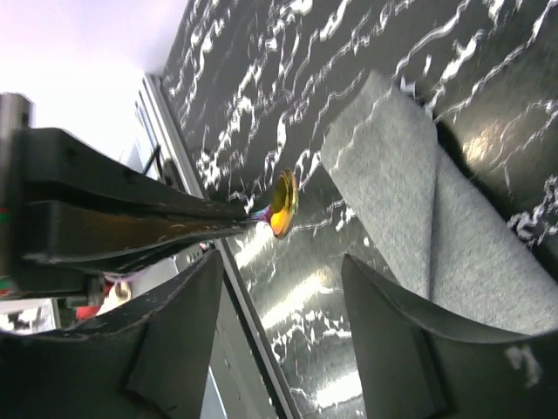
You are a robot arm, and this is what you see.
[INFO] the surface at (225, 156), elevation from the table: 0.0 inches
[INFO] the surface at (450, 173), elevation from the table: 0.8 inches
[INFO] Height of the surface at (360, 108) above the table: 1.4 inches
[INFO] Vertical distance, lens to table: 10.1 inches
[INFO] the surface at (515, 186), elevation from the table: 0.0 inches
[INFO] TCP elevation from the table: 6.3 inches
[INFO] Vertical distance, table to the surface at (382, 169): 1.1 inches
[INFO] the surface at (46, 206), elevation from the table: 9.4 inches
